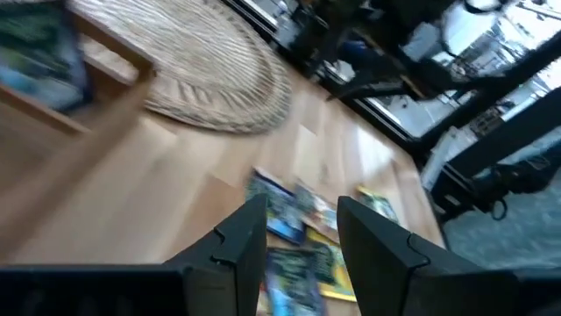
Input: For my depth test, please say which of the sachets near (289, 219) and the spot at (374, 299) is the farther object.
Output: The sachets near (289, 219) is farther.
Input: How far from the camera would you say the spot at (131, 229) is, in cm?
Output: Looks like 19.7 centimetres.
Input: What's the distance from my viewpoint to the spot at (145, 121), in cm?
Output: Maybe 26.3 centimetres.
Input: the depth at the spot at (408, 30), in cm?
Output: I'd estimate 28.5 centimetres.
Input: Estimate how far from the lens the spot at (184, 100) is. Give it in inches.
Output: Maybe 12.1 inches.
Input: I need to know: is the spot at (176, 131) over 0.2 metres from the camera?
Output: Yes.
